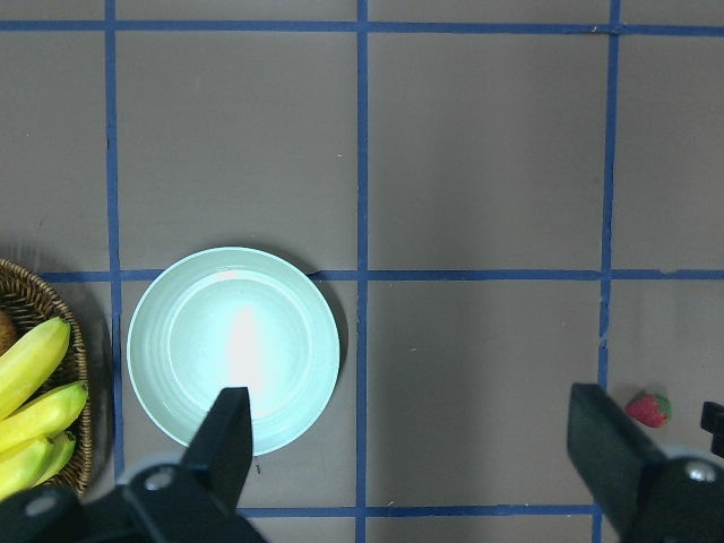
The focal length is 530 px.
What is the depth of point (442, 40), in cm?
50.3
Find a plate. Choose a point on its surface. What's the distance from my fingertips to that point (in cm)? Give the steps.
Where the fingertips would meet: pixel (409, 397), depth ≈ 15.9 cm
Plate: pixel (232, 317), depth ≈ 50.9 cm
Forward = object depth - fingertip depth = 50.9 - 15.9 = 35.0 cm
Right of the fingertips ≈ -14.5 cm
Down from the fingertips ≈ 0.7 cm
Total distance = √(forward² + right² + down²) = √(35.0² + (-14.5)² + 0.7²) = 37.9 cm
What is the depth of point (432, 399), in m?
0.522
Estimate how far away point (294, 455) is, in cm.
52.3
